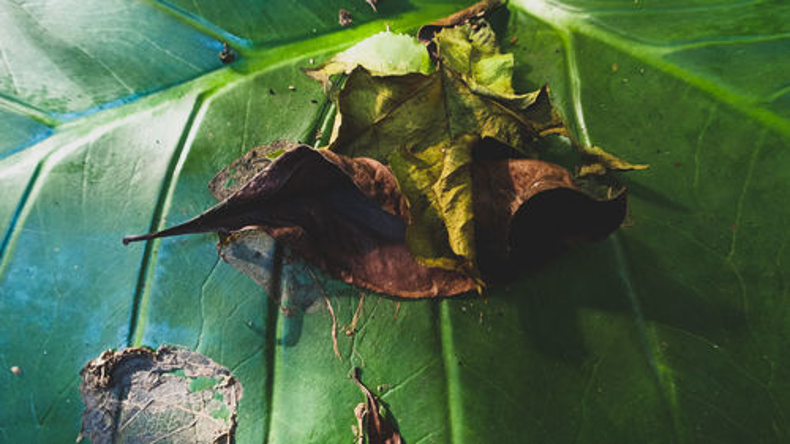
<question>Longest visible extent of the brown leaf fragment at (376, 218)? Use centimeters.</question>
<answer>Best guess, 12.5 cm.</answer>
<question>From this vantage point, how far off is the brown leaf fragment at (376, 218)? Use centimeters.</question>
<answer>Close to 17.2 cm.</answer>
